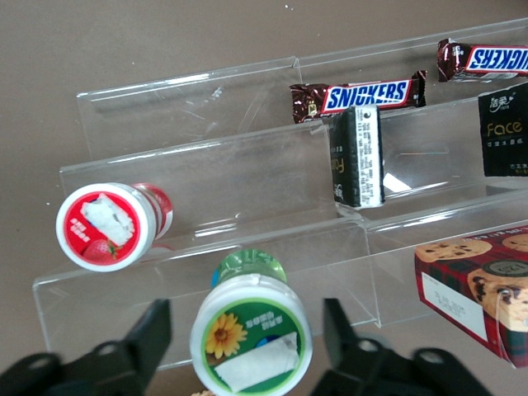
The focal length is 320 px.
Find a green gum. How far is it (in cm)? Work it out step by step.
Pixel: (249, 334)
Endpoints: (194, 322), (307, 322)
Size in the image = 307 - 194 = 113 px
True size: about 4.9 cm
Distance = focal length * true size / size in the image = 320 * 4.9 / 113 = 13.9 cm
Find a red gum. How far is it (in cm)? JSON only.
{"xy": [111, 225], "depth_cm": 19.1}
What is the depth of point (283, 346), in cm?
13.8
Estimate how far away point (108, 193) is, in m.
0.19
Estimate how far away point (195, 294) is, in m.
0.23
